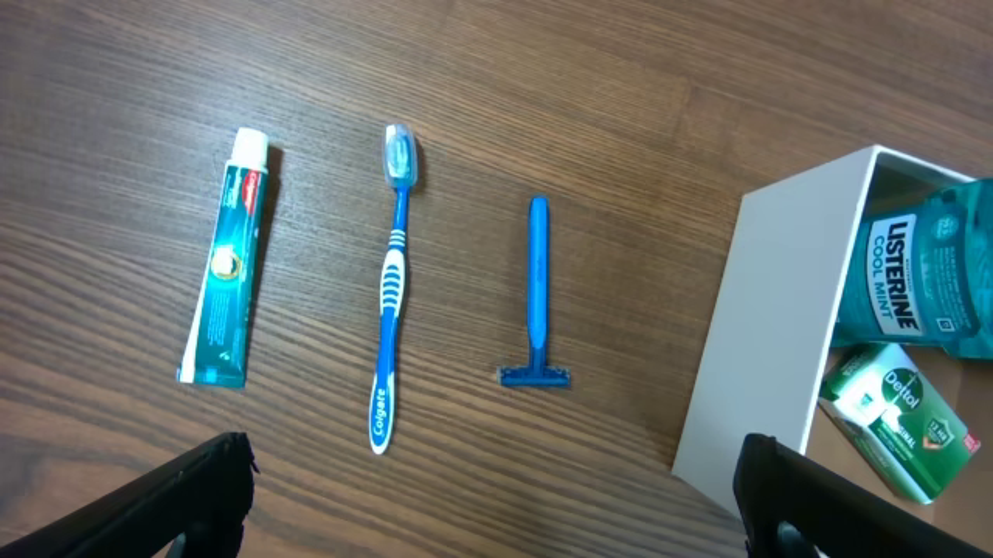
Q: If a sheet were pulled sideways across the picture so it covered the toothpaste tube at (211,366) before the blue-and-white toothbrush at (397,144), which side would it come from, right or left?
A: Left.
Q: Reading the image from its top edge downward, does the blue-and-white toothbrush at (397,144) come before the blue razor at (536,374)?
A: Yes.
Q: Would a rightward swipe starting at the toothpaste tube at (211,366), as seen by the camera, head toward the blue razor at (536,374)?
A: Yes.
